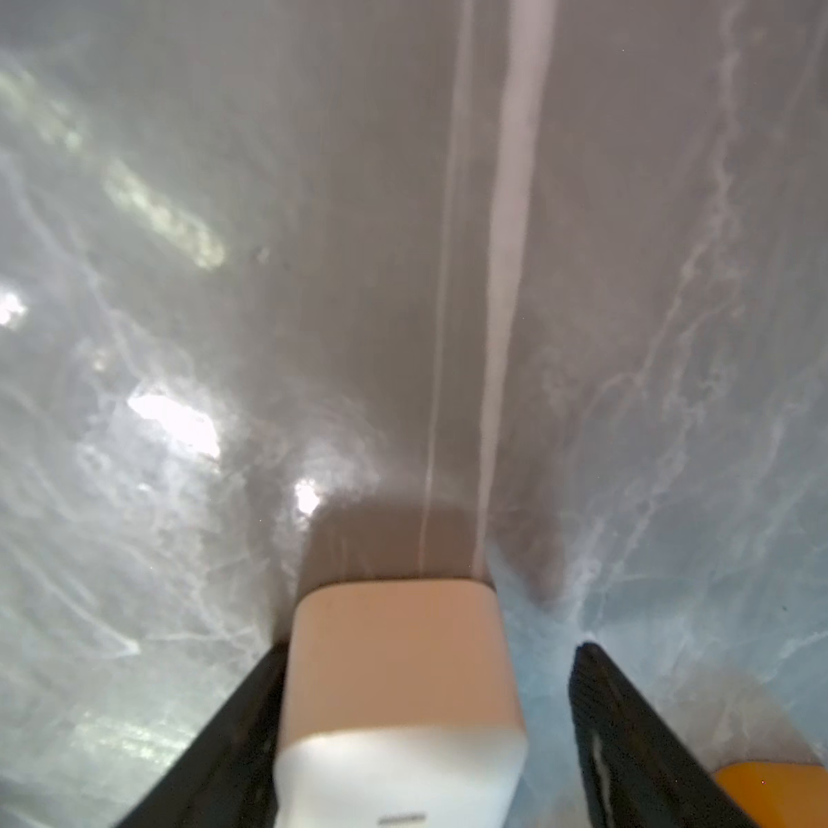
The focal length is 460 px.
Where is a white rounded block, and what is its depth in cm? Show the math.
Pixel: (404, 731)
Endpoints: (283, 703), (519, 703)
Size in the image = 519 − 283 = 236 px
Actual size ≈ 3.7 cm
Depth = focal length × actual size ÷ size in the image = 460 × 3.7 ÷ 236 = 7.2 cm
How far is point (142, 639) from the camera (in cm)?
8.8
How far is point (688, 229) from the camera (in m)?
0.06
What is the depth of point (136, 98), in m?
0.05
